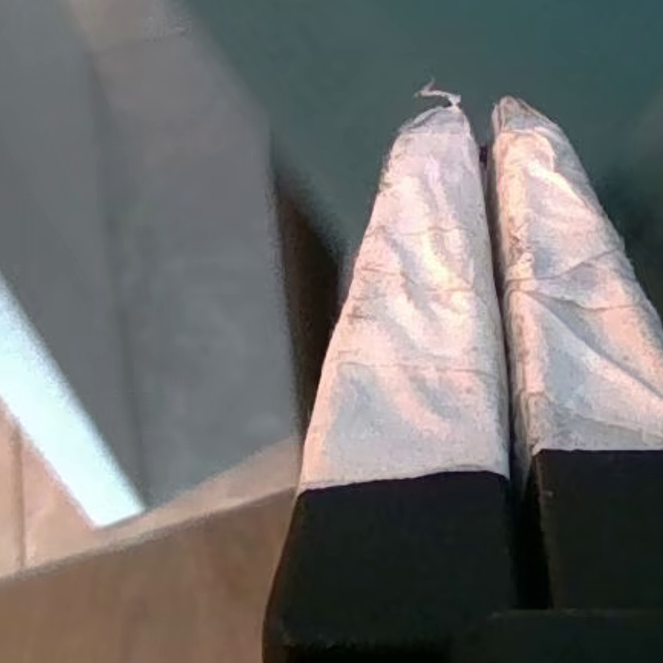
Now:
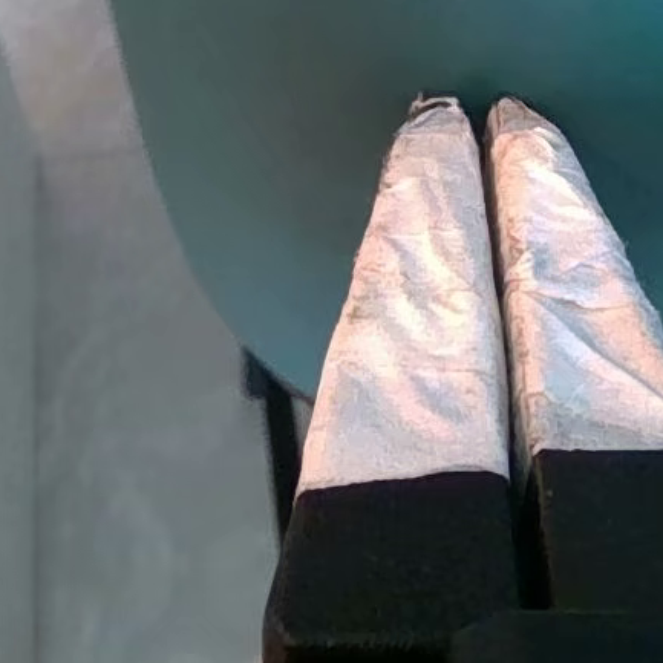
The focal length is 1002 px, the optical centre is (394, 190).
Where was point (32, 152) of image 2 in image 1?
[83, 45]
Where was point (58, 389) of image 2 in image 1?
[130, 229]
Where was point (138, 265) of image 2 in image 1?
[187, 127]
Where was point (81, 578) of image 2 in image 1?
[167, 367]
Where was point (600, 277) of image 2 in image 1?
on the gripper
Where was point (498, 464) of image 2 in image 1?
on the gripper
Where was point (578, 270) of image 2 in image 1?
on the gripper
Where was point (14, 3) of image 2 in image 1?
out of view
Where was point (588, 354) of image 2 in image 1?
on the gripper
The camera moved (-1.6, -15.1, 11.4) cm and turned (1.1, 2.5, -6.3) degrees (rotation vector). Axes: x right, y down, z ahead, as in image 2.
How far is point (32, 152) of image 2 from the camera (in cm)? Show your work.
In image 1: (83, 45)
Lens distortion: small
Without the rotation = (83, 45) rotated by (-1.1, -2.5, 6.3) degrees = (53, 27)
Parallax in y = 27 - 152 = -125 px
Pixels from centre = 27 - 190 = -163 px
Depth = (focal length * move down - pixels from centre * move ahead) / parallax = (1002 * (-15.1) - (-163) * 11.4) / (-125) = (-15130.2 - (-1858.2)) / (-125) = -13272 / (-125) = 106.2 cm
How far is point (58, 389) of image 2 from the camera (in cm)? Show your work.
In image 1: (130, 229)
Lens distortion: small
Without the rotation = (130, 229) rotated by (-1.1, -2.5, 6.3) degrees = (79, 217)
Parallax in y = 217 - 389 = -172 px
Pixels from centre = 217 - 190 = 27 px
Depth = (focal length * move down - pixels from centre * move ahead) / parallax = (1002 * (-15.1) - 27 * 11.4) / (-172) = (-15130.2 - 307.8) / (-172) = -15438 / (-172) = 89.8 cm
